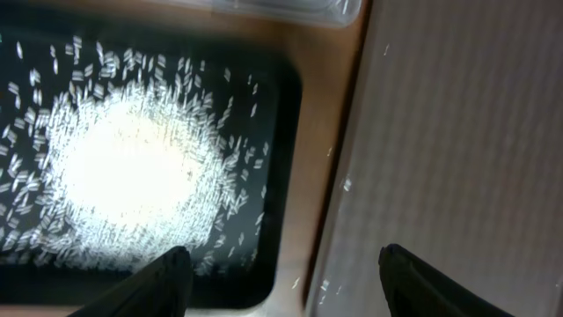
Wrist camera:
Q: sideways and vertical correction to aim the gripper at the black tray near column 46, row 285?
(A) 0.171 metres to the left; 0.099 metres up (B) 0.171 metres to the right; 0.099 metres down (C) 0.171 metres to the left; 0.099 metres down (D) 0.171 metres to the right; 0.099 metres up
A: (C) 0.171 metres to the left; 0.099 metres down
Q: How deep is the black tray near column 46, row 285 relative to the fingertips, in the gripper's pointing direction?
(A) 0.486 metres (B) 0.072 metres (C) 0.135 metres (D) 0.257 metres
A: (B) 0.072 metres
